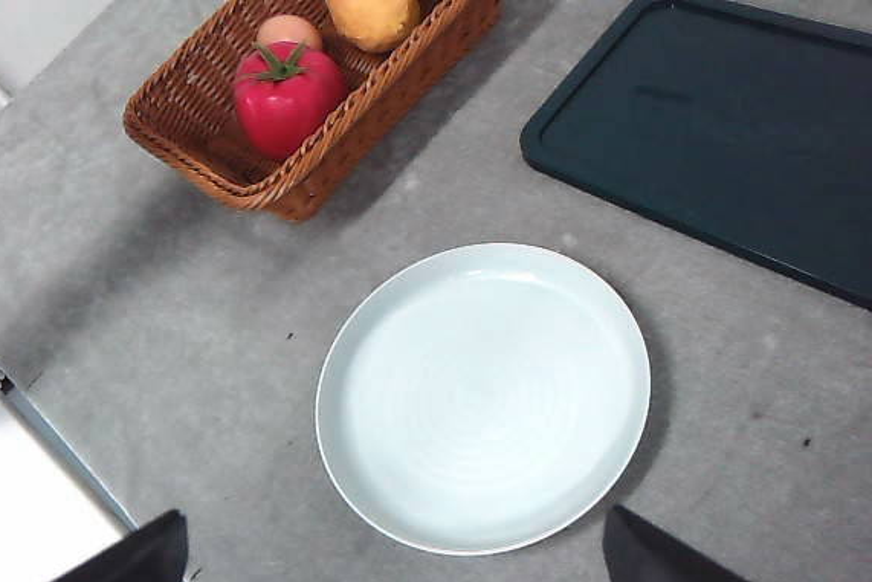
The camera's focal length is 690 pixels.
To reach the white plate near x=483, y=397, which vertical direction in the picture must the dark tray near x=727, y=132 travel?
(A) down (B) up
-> (A) down
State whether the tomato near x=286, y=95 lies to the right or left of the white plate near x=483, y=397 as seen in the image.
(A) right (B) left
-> (B) left
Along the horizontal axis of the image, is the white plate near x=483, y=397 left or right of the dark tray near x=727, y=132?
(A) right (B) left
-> (B) left
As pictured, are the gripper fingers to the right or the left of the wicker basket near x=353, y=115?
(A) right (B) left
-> (A) right
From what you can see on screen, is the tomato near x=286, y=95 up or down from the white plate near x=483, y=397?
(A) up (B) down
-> (A) up
